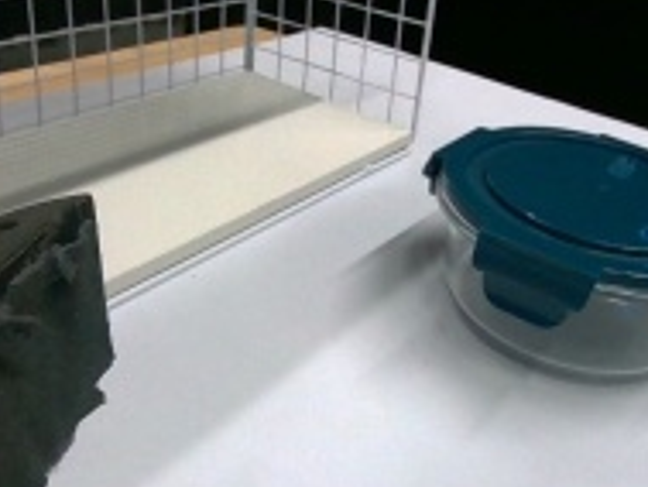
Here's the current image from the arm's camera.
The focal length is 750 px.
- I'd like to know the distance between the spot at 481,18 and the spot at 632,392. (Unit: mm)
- 730 mm
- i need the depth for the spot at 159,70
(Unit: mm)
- 585 mm
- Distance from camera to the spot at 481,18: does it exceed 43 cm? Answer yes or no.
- yes
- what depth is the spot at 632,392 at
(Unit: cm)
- 31.9 cm
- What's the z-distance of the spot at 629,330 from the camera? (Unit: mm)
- 316 mm
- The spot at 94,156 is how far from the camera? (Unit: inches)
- 17.2 in
